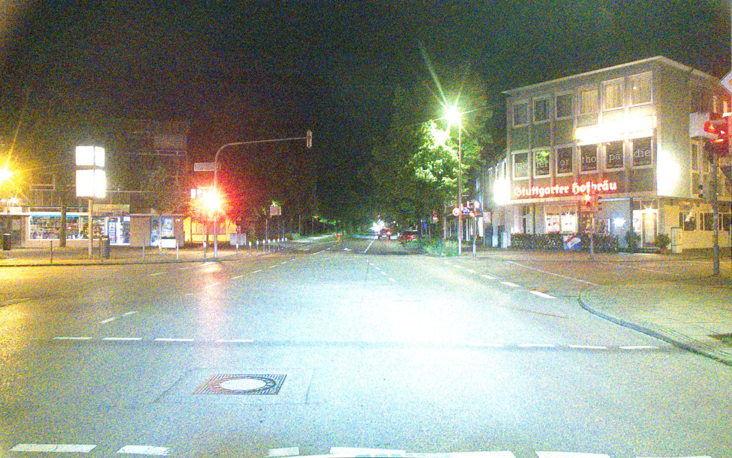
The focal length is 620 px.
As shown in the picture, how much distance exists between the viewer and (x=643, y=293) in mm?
14058

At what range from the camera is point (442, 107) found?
40805 mm

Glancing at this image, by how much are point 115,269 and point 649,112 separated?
28156 mm

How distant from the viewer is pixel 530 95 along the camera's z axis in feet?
130

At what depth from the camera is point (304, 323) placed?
9840mm

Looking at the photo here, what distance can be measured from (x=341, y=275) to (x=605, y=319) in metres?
11.2

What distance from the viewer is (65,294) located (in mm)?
14938

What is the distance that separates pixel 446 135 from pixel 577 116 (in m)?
7.88

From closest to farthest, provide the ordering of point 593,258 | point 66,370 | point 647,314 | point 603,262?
1. point 66,370
2. point 647,314
3. point 603,262
4. point 593,258

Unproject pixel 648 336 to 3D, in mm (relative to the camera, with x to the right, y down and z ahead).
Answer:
(4103, 1571, 9138)

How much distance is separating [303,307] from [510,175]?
30.9 meters

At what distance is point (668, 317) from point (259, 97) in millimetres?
63521

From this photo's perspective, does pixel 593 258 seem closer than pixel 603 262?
No

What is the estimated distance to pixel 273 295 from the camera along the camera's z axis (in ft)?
46.6

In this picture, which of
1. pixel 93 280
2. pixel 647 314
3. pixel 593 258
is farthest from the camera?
pixel 593 258

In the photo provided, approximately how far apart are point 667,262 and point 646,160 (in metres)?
13.2

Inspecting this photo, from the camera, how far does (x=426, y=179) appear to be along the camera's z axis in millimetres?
38887

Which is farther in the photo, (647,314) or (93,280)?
(93,280)

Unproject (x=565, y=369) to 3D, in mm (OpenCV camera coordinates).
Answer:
(2184, 1541, 6928)

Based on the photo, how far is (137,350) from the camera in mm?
7630

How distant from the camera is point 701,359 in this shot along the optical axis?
758cm

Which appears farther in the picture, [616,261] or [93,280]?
[616,261]

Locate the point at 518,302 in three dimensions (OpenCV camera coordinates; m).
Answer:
(3.19, 1.59, 13.37)
